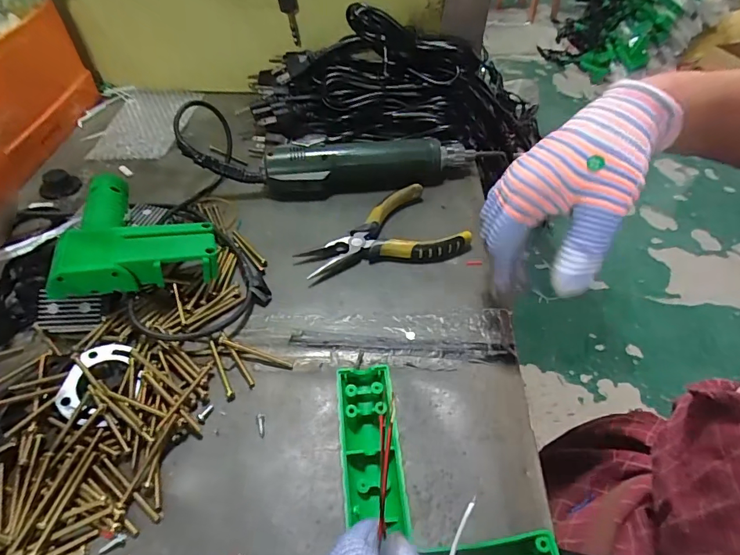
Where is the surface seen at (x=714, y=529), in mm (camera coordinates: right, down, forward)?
(144, 106, 185)

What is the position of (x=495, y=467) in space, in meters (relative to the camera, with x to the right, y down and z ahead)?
(0.079, 0.121, 0.280)

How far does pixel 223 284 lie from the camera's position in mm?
373

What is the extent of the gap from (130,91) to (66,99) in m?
0.087

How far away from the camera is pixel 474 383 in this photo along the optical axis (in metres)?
0.318

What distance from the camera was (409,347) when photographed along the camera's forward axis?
335 millimetres

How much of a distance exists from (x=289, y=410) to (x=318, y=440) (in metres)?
0.030

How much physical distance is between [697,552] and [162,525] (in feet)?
0.893

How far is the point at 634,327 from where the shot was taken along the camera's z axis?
1.296 m

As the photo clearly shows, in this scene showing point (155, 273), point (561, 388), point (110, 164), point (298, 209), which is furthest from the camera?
point (561, 388)

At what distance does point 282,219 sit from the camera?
43.7 cm

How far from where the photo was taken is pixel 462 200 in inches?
18.35

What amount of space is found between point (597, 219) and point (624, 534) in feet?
0.704

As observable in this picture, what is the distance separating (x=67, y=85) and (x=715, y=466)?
716mm

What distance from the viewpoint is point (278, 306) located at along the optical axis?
36.1 cm

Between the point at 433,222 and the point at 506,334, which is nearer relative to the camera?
the point at 506,334

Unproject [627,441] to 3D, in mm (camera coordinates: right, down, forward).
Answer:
(210, 133, 359)

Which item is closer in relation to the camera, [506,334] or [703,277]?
[506,334]

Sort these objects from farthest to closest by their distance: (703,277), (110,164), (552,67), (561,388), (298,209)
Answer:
(552,67) > (703,277) > (561,388) > (110,164) > (298,209)

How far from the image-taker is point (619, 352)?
1240 mm

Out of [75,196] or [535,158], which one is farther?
[75,196]

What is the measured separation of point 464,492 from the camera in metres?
0.269

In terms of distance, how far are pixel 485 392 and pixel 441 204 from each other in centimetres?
21.4
